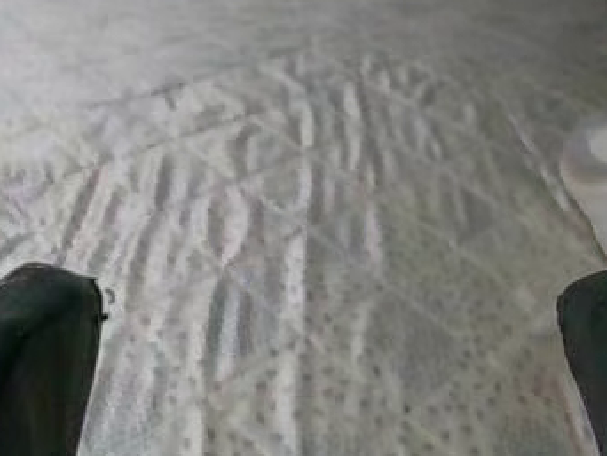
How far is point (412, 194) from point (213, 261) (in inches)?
8.92

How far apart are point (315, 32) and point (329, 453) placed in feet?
2.151

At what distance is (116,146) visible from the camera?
29.03 inches

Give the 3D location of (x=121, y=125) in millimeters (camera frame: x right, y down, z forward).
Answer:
(-193, -109, 768)

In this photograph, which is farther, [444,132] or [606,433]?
[444,132]

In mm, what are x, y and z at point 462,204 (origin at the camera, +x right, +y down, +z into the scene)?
(158, -23, 731)

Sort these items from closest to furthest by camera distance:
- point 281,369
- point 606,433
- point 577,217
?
point 606,433 < point 281,369 < point 577,217

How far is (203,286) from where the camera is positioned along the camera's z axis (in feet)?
1.957

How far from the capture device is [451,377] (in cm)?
55.4

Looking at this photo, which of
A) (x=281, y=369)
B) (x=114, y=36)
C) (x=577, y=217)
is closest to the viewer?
(x=281, y=369)

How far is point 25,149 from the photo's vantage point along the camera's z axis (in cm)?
71.5

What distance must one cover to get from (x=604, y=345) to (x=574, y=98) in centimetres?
90.9

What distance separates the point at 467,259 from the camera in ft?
2.183

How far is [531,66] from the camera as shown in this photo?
986mm

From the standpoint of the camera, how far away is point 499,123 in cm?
86.2

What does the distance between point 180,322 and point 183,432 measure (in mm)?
102

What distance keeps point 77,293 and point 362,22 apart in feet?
3.293

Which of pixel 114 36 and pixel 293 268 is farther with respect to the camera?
pixel 114 36

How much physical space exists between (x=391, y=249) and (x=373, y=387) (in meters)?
0.163

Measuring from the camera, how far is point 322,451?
1.599 ft

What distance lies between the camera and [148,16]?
97.5 centimetres

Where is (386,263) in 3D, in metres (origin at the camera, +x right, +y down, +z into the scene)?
(0.073, 0.032, 0.646)
